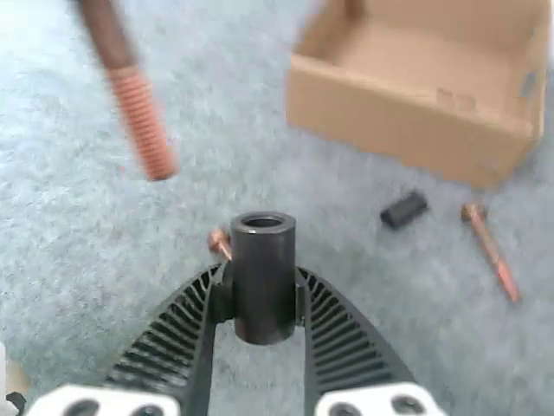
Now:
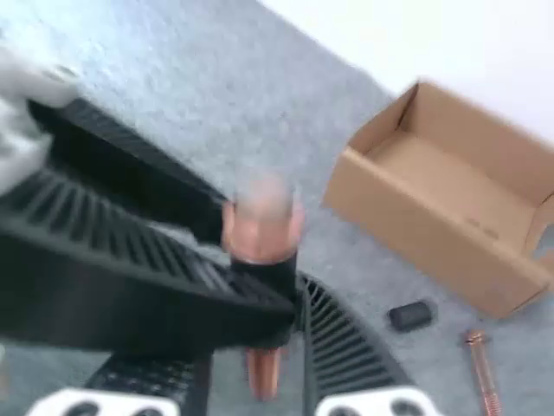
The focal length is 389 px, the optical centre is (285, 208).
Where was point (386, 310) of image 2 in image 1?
[377, 212]
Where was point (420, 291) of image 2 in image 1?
[409, 184]
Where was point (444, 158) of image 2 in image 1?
[407, 37]
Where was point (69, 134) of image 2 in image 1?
moved
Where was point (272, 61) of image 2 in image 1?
out of view
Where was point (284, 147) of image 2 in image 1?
[234, 79]
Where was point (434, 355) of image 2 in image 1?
[435, 241]
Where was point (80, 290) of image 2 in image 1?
on the gripper
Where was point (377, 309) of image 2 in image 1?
[368, 214]
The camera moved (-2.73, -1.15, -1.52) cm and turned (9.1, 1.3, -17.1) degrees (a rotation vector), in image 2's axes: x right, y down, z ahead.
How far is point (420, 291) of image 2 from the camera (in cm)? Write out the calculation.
Same point in image 1: (409, 184)
Lens distortion: small
Corrected for the turn = (409, 184) rotated by (-9.1, -1.3, 17.1) degrees = (393, 281)
Parallax in x = 393 - 420 = -27 px
Pixels from centre = 393 - 285 = 108 px
Depth = (focal length * move right - pixels from centre * move ahead) / parallax = (389 * (-2.73) - 108 * (-1.52)) / (-27) = (-1061.97 - (-164.16)) / (-27) = -897.81 / (-27) = 33.3 cm
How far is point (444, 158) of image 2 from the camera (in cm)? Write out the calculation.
Same point in image 1: (407, 37)
Lens distortion: small
Corrected for the turn = (407, 37) rotated by (-9.1, -1.3, 17.1) degrees = (426, 145)
Parallax in x = 426 - 444 = -18 px
Pixels from centre = 426 - 285 = 141 px
Depth = (focal length * move right - pixels from centre * move ahead) / parallax = (389 * (-2.73) - 141 * (-1.52)) / (-18) = (-1061.97 - (-214.32)) / (-18) = -847.65 / (-18) = 47.1 cm
